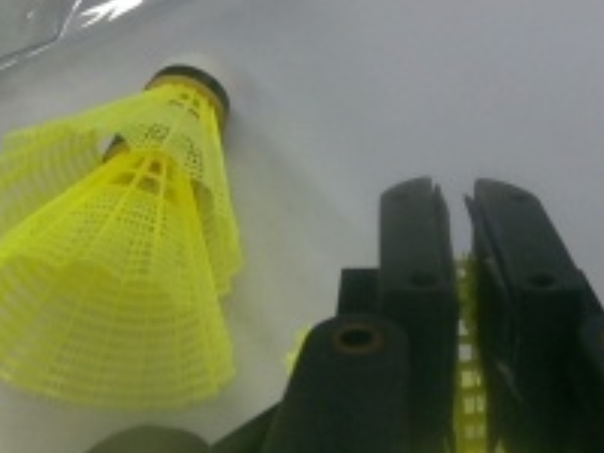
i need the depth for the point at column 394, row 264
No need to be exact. Approx. 8cm
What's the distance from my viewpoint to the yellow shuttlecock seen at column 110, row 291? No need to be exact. Approx. 19cm
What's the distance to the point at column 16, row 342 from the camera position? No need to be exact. Approx. 18cm
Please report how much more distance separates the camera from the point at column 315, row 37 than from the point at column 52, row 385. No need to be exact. Approx. 7cm
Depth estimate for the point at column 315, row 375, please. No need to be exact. Approx. 7cm
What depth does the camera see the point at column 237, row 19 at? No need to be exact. Approx. 26cm
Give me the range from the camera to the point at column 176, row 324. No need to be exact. Approx. 18cm
